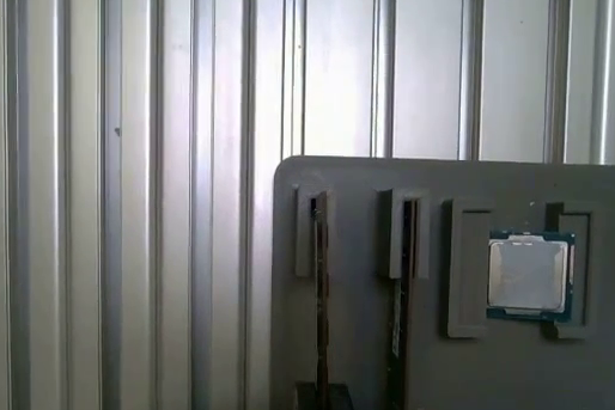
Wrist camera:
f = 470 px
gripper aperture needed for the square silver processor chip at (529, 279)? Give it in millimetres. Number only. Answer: 31
